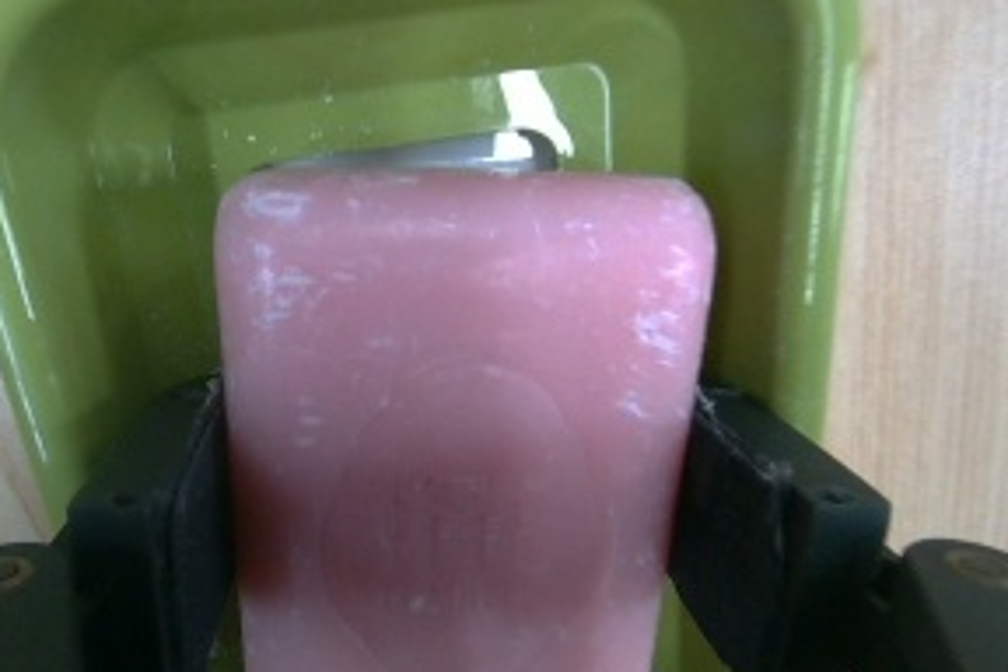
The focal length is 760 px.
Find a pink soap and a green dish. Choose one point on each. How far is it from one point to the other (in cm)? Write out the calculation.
Pink soap: at (460, 309), depth ~ 7.3 cm
Green dish: at (117, 96), depth ~ 8.8 cm
Difference across the image ~ 4.7 cm
Depth difference = 8.8 - 7.3 = 1.5 cm
Straight-line distance = sqrt(difference across the image**2 + depth difference**2) = sqrt(4.7**2 + 1.5**2) = 4.9 cm
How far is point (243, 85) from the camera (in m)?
0.10
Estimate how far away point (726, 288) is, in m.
0.09
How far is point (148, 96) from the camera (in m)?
0.09
